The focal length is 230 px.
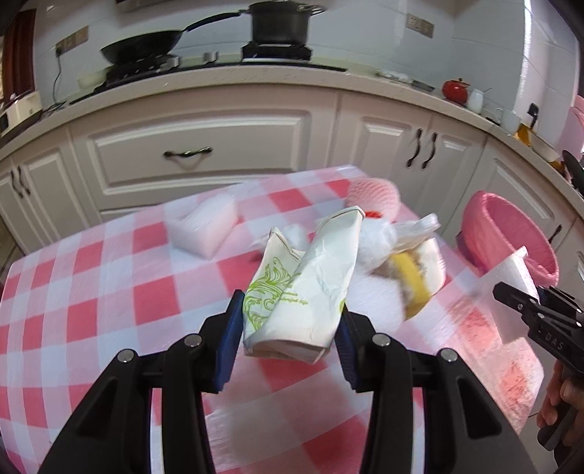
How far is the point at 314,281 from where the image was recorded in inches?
4.48

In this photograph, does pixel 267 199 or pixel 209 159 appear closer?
pixel 267 199

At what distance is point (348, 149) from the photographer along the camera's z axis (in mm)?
594

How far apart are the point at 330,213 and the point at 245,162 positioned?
31.9cm

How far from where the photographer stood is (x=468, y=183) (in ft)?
2.330

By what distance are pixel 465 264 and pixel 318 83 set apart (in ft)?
1.514

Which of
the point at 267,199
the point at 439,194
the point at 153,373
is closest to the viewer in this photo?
the point at 153,373

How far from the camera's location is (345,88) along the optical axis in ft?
1.531

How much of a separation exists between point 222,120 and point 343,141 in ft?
1.030

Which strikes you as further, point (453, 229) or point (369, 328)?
point (453, 229)

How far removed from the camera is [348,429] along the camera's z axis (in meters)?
0.152

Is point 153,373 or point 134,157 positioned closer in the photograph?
point 153,373

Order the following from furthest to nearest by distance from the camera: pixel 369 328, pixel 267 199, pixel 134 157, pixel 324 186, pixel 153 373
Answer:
1. pixel 134 157
2. pixel 324 186
3. pixel 267 199
4. pixel 369 328
5. pixel 153 373

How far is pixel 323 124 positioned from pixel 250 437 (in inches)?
23.91

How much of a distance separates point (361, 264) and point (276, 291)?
0.461ft

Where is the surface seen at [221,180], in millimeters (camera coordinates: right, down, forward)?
(-190, -155, 604)

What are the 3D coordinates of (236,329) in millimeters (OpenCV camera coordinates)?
(-24, 41, 96)

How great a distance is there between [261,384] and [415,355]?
0.161m

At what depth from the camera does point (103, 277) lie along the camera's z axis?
0.782 feet

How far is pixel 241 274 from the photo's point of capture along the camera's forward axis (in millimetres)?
270

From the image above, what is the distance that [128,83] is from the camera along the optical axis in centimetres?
39.0

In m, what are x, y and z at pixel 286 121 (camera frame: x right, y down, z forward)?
(-0.013, -0.279, 0.518)

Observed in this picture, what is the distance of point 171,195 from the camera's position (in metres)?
0.603
